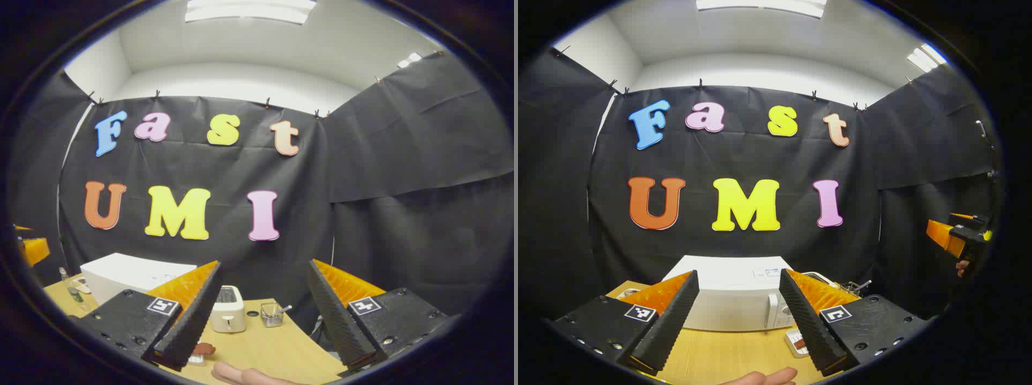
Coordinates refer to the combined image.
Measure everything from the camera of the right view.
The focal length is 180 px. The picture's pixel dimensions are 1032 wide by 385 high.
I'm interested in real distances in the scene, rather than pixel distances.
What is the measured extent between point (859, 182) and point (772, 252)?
2.305 feet

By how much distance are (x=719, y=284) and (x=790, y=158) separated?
79.2 cm

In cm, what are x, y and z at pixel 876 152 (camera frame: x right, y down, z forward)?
(72.2, -31.1, 105.9)

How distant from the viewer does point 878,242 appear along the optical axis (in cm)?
97.9

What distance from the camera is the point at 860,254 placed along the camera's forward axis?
944 millimetres

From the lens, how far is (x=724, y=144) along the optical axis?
0.859 m

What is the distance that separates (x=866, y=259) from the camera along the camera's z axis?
952mm

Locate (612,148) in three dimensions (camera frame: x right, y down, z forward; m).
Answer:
(-0.838, -0.276, 0.597)

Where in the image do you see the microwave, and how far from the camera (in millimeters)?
(729, 296), 362 millimeters

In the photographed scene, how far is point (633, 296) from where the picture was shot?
6.6 centimetres

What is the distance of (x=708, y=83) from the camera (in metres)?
0.894

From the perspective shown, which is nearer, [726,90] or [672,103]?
[672,103]

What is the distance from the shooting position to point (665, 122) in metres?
0.754

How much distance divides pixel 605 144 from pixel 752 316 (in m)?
1.124

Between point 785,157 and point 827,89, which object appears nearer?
point 785,157

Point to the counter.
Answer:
(724, 356)

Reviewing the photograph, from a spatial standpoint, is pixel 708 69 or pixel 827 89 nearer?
pixel 708 69

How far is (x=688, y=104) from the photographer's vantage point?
82.4 cm

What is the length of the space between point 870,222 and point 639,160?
139.1 centimetres
